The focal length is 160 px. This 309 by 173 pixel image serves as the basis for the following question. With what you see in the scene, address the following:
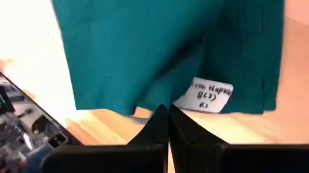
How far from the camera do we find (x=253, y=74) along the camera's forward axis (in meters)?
0.131

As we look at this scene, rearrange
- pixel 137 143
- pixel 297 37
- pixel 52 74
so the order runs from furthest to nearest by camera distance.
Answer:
pixel 52 74
pixel 297 37
pixel 137 143

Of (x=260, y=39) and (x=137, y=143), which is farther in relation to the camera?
(x=260, y=39)

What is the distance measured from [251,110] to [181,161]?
10.6cm

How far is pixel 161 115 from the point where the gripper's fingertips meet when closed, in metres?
0.025

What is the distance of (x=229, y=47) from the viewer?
13.3cm

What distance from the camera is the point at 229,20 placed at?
12.3cm

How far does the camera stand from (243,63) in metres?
0.132

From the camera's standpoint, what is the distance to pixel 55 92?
372 millimetres

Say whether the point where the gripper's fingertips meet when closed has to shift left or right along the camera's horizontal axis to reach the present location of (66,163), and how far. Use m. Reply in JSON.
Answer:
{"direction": "left", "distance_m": 0.030}

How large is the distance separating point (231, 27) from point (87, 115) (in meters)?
0.309

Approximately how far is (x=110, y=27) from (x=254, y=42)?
0.445 feet

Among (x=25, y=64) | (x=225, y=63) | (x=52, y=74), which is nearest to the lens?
(x=225, y=63)

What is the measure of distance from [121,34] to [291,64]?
0.149m

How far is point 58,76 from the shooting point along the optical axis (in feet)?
1.063

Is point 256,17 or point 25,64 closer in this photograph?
point 256,17

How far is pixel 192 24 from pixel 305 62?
0.085m

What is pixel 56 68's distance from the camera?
12.42 inches

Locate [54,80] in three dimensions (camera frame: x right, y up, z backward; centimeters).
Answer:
(-21.8, 1.3, -34.2)

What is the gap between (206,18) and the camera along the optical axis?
0.127 meters

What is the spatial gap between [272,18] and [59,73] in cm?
34.4

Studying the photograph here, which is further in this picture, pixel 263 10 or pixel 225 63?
pixel 225 63

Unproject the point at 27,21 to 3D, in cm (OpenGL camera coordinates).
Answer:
(-23.8, 12.2, -29.3)

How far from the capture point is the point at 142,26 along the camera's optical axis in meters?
0.148

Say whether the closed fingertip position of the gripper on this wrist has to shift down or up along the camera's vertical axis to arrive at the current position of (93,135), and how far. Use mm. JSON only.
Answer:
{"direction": "down", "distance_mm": 98}

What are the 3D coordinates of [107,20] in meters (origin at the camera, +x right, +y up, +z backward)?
(-0.048, 0.069, -0.164)

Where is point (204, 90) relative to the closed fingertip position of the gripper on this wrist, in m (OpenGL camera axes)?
(0.037, 0.015, -0.037)
